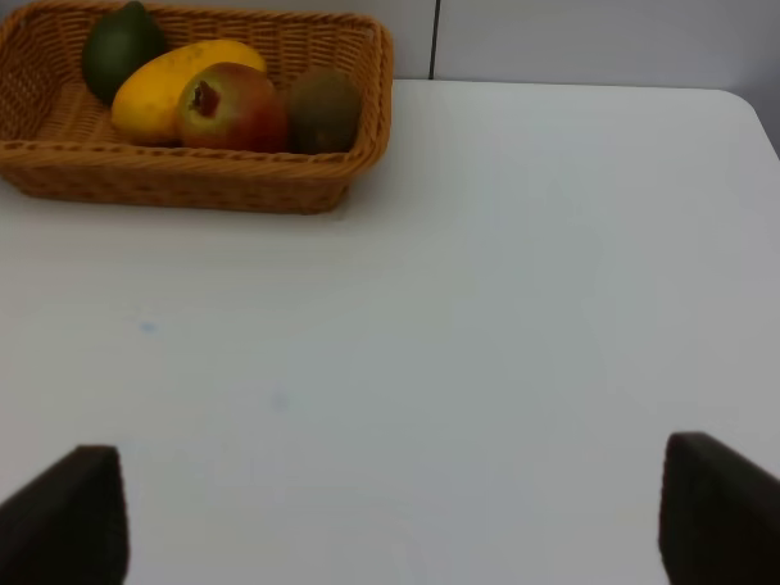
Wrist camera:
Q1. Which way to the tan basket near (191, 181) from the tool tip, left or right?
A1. left

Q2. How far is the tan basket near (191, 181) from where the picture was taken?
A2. 52.2 cm

